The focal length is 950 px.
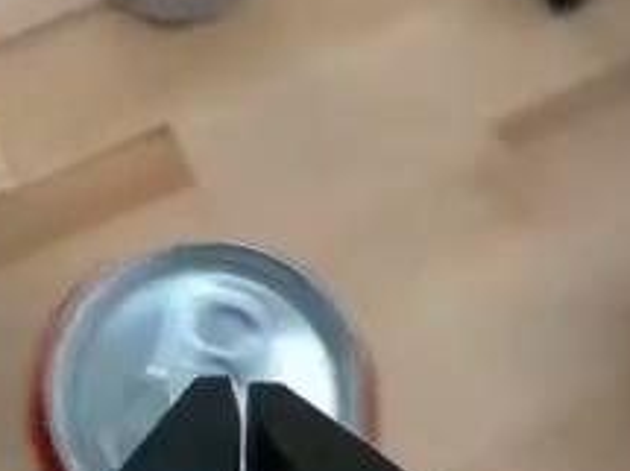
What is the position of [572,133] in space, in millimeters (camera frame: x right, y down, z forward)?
(82, -33, 329)

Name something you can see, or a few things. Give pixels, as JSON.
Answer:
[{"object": "red can", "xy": [203, 370]}]

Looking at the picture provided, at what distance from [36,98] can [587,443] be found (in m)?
0.20

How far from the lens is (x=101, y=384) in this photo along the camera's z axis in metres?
0.16

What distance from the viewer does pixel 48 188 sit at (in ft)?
0.95

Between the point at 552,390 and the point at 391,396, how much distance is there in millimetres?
49

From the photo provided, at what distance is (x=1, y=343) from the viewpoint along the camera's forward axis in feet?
0.90

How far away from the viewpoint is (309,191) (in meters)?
0.31

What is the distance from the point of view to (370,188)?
0.31 m

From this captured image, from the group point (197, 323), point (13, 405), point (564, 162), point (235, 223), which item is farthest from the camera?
point (564, 162)

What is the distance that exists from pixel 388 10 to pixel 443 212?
7.3cm

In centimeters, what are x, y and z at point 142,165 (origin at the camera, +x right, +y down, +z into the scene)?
(-5.5, -2.2, 29.8)

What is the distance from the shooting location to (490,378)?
30.0cm

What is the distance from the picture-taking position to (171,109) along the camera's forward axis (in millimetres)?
305

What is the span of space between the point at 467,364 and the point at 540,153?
0.247 feet

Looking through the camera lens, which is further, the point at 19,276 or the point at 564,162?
the point at 564,162

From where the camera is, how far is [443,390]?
0.970ft
